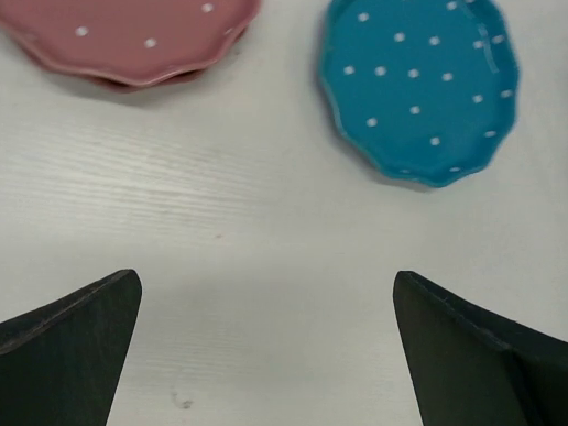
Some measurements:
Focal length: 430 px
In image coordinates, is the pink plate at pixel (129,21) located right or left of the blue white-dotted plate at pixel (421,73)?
left

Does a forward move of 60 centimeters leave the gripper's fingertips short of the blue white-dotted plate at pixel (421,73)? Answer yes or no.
No.

